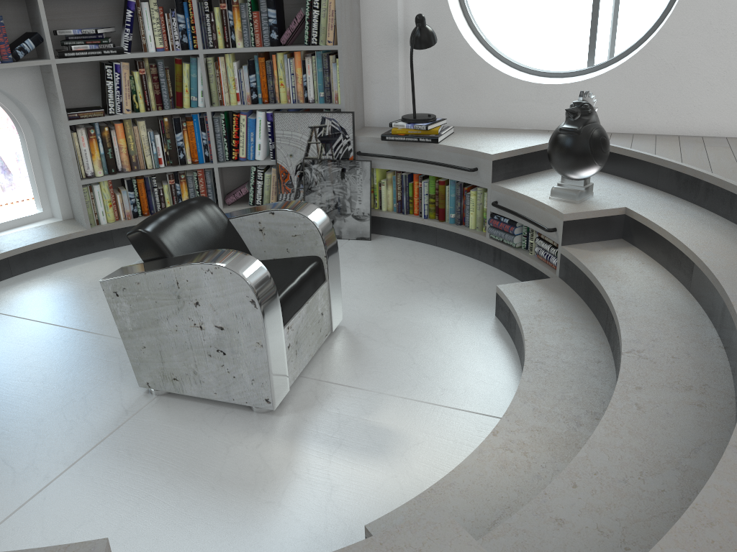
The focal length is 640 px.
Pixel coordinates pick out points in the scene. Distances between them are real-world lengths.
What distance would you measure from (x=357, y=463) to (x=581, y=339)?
111 cm

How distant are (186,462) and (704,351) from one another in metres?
1.92

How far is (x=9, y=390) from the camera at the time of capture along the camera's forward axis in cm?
284

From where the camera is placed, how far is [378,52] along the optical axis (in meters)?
4.41

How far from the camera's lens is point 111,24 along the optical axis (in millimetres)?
4302

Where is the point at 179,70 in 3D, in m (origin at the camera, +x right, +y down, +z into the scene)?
(-1.27, -1.26, 4.30)

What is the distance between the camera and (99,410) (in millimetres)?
2673

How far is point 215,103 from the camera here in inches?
174

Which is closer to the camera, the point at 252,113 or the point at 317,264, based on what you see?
the point at 317,264

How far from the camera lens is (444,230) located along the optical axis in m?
4.18

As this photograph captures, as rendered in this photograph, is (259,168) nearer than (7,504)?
No

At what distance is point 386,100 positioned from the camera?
14.8 feet

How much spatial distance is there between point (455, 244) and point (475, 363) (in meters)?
1.37

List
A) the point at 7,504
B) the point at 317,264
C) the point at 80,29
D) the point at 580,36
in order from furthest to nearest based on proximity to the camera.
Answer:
the point at 580,36 > the point at 80,29 > the point at 317,264 > the point at 7,504

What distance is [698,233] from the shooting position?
287 centimetres

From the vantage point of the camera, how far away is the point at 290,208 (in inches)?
118

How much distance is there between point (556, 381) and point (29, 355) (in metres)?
2.47

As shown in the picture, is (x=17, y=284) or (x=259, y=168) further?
(x=259, y=168)

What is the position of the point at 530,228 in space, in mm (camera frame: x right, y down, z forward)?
(917, -163, 3622)

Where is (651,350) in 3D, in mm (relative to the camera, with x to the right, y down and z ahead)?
(1018, 336, 2293)

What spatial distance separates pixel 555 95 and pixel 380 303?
1885 millimetres

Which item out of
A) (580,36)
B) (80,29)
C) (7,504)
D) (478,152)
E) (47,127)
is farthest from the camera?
(580,36)

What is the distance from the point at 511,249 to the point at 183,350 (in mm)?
1997
